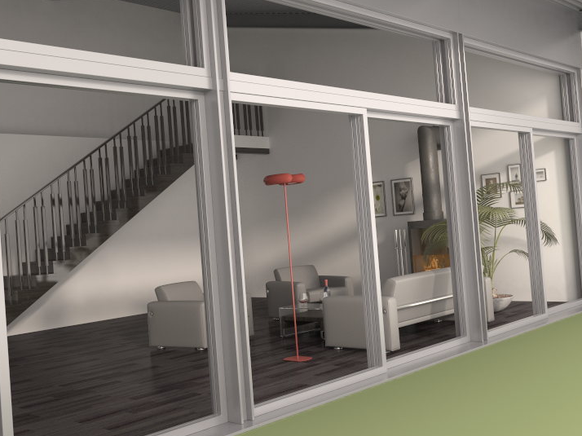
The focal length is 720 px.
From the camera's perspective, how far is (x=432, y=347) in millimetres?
6678

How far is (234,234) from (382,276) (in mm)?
7347

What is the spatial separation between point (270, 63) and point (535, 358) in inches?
338

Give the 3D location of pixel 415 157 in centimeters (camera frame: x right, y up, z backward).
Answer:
(195, 95, -1136)

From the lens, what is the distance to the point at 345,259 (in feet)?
40.6

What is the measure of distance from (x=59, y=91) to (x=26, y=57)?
30.3 ft

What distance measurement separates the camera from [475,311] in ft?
23.4

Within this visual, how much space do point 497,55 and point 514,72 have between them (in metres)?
2.22

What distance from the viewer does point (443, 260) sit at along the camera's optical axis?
1072cm

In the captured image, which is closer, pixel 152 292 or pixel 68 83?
pixel 68 83

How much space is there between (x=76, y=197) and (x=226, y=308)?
635cm

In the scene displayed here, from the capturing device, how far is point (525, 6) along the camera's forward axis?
27.4 feet

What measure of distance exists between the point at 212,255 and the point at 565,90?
21.8 ft

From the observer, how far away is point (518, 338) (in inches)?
286

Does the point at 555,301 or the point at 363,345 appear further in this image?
the point at 555,301

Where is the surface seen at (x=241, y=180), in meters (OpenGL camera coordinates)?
(-0.96, 0.73, -14.01)

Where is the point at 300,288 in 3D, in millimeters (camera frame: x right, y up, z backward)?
(123, -941, -9601)

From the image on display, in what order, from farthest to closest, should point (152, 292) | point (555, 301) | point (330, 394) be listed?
1. point (152, 292)
2. point (555, 301)
3. point (330, 394)

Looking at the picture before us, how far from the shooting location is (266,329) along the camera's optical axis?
9.24 m

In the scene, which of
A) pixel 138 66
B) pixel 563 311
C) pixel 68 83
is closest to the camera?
pixel 68 83

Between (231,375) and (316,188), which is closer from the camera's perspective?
(231,375)

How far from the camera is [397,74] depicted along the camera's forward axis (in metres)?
11.5

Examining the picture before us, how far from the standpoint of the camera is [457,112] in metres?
7.14
